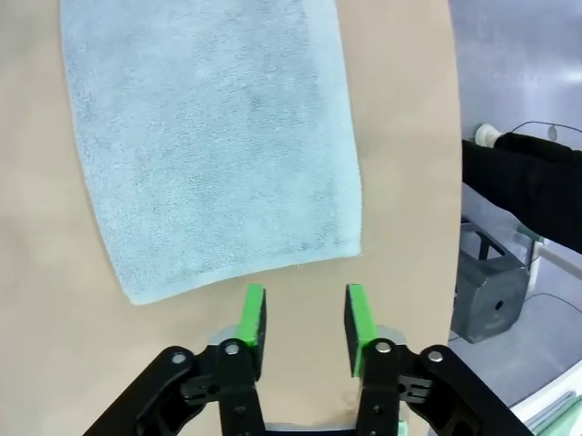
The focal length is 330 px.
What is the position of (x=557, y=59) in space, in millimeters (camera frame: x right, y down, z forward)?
(1344, -814, 1153)

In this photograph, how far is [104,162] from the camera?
191 millimetres

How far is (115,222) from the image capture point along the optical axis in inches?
8.01

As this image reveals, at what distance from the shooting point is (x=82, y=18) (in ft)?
0.521

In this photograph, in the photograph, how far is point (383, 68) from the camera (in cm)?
20.4

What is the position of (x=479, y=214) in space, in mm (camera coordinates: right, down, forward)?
(834, -20, 1322)

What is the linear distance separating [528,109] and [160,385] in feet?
5.530

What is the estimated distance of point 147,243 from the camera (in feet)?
0.693

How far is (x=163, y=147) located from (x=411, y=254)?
0.197 m

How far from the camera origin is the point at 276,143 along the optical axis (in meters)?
0.206

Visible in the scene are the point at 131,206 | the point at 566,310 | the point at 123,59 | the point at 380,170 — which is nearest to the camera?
the point at 123,59

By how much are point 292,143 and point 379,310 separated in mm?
151

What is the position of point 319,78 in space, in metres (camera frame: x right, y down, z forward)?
(0.018, -0.088, 0.198)

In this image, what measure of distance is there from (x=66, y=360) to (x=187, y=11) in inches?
11.44

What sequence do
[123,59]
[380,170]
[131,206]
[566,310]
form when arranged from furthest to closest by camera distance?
[566,310], [380,170], [131,206], [123,59]

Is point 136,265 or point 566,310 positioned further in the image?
point 566,310

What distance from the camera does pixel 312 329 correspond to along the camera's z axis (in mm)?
254

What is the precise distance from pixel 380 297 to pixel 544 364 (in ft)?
8.849

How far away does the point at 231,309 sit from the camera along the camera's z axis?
0.777 feet

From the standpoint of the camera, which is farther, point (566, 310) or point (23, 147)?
point (566, 310)

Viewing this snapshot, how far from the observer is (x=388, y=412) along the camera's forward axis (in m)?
0.075

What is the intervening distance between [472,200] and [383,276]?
1.267m
